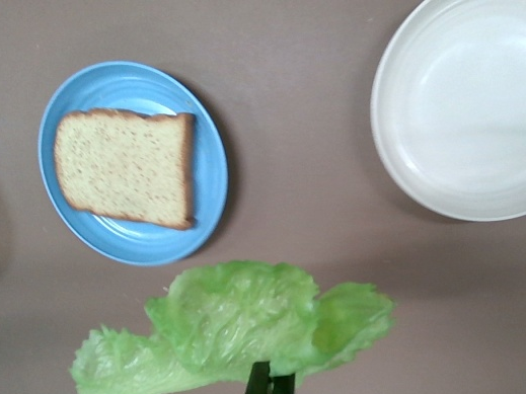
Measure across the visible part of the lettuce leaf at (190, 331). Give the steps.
Real size ~ 13.6 cm
Edge pixels: (81, 348), (393, 302)
Size in the image = sqrt((393 - 81)**2 + (348 - 302)**2) = 315 px
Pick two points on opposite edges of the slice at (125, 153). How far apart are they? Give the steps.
Real size ~ 10.8 cm
Edge pixels: (121, 218), (128, 110)
Size in the image = sqrt((128 - 121)**2 + (218 - 110)**2) = 108 px
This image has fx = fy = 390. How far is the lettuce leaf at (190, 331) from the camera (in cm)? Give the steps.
Depth = focal length * real size / size in the image = 390 * 13.6 / 315 = 16.8 cm
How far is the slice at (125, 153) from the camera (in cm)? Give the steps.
Depth = focal length * real size / size in the image = 390 * 10.8 / 108 = 39.0 cm
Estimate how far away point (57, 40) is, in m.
0.388
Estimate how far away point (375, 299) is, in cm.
16.4
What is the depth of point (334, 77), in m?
0.356
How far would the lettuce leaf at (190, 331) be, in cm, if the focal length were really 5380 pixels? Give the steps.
Depth = focal length * real size / size in the image = 5380 * 13.6 / 315 = 232.3 cm
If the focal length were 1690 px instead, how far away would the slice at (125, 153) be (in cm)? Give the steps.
Depth = focal length * real size / size in the image = 1690 * 10.8 / 108 = 169.0 cm
